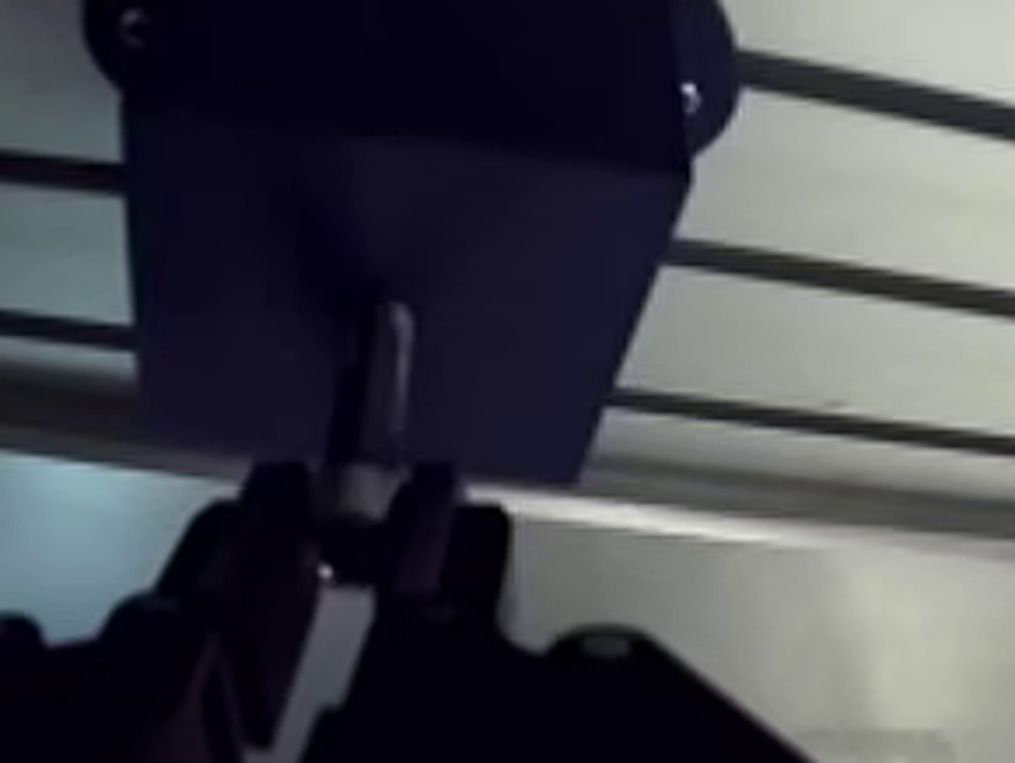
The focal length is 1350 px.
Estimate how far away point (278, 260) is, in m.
0.183
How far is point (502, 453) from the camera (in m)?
0.216
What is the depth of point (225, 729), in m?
0.131
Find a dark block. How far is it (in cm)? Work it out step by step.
Location: (404, 117)
Edge pixels: (129, 130), (687, 178)
Size in pixels = sqrt((687 - 129)**2 + (178 - 130)**2) = 560 px
Physical size ~ 7.3 cm
Distance = focal length * physical size / size in pixels = 1350 * 7.3 / 560 = 17.6 cm
